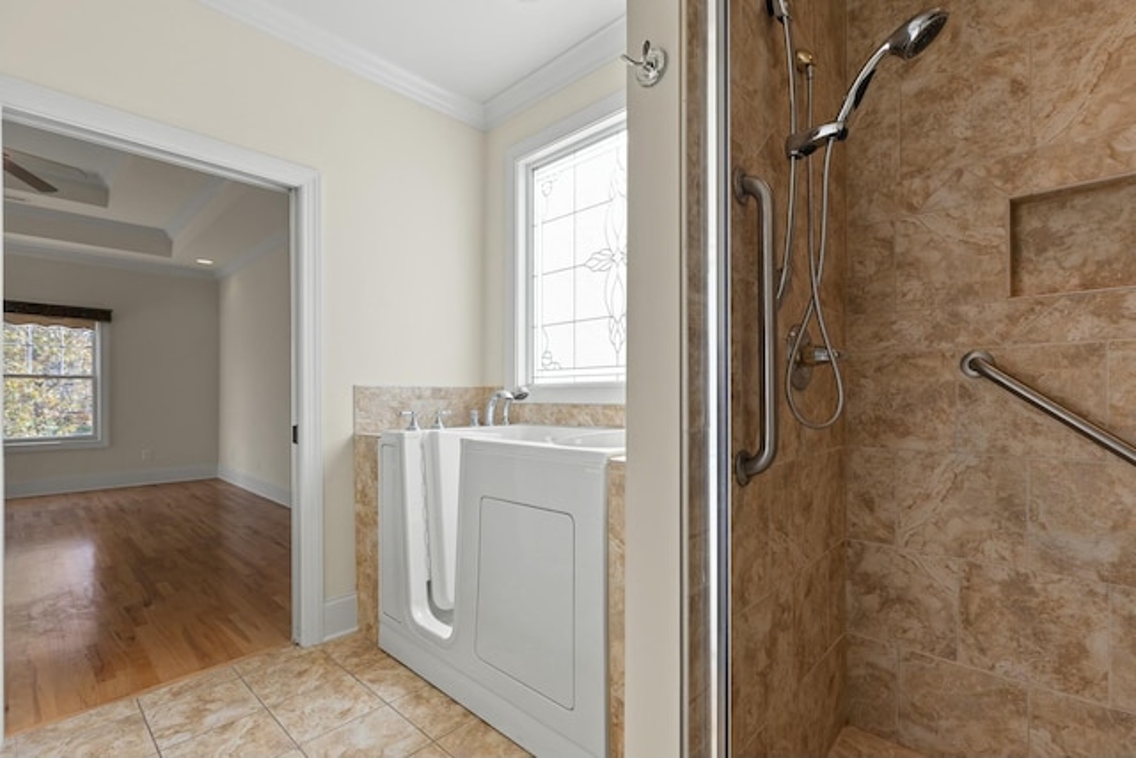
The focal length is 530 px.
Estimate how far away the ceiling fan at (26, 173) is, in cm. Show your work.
Endpoints: (4, 153), (56, 192)
Actual size: about 37.8 cm
Size in the image = sqrt((56 - 4)^2 + (192 - 153)^2) = 65 px
Depth = focal length * actual size / size in the image = 530 * 37.8 / 65 = 308.2 cm
